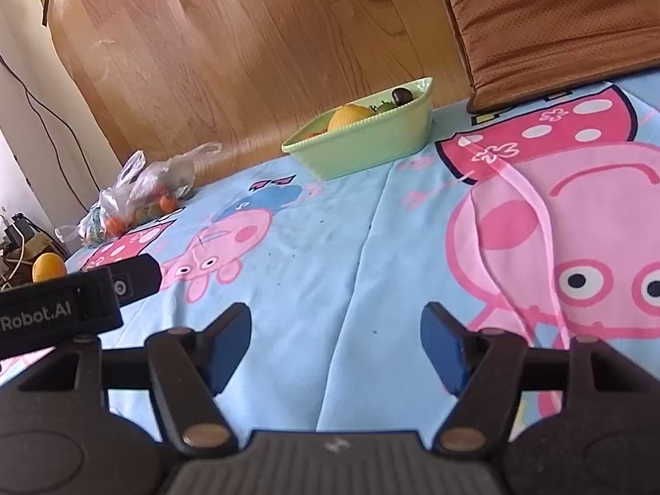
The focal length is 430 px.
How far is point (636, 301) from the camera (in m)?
0.159
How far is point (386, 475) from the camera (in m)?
0.049
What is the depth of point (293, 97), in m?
0.691
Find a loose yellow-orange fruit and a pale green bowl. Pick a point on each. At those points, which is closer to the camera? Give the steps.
Loose yellow-orange fruit: at (49, 266), depth: about 57.2 cm
Pale green bowl: at (368, 139), depth: about 42.8 cm
Comparison: 42.8 < 57.2
Answer: pale green bowl
